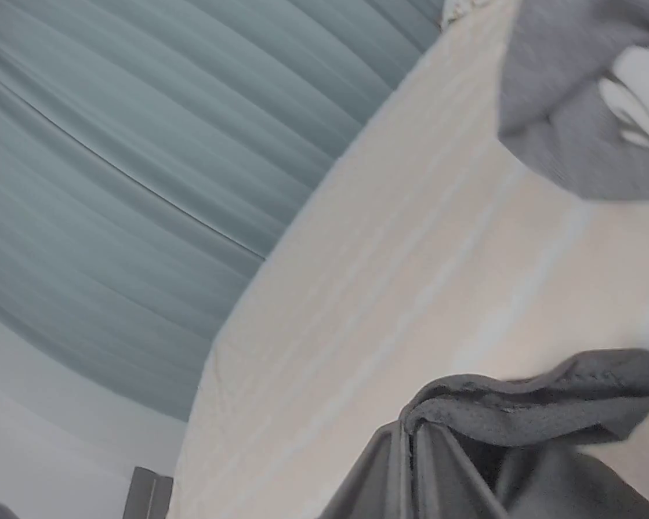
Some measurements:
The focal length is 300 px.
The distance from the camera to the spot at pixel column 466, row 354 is 161 millimeters.
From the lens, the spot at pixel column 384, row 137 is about 633 millimeters away.
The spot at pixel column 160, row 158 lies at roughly 1282 millimeters from the camera.
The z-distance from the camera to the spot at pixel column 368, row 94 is 1171 millimeters.
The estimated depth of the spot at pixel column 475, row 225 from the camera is 215 millimeters.
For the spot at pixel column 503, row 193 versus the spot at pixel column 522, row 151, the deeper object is the spot at pixel column 503, row 193.
